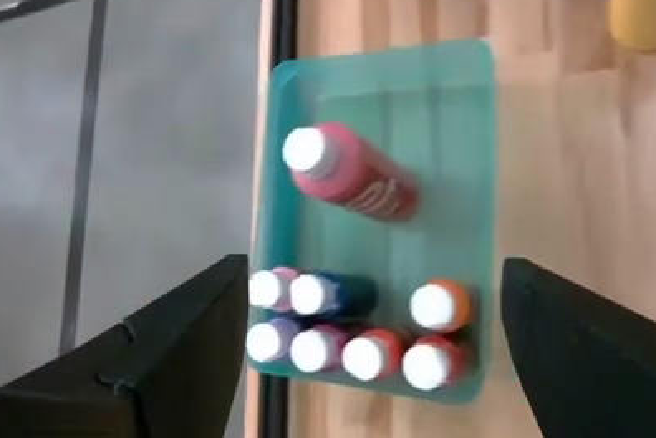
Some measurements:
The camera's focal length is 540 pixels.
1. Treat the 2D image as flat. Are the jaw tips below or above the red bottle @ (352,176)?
below
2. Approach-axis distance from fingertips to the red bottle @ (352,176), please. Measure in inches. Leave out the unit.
8.6
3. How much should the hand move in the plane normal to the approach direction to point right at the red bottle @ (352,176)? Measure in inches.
0.1 right; 1.8 down
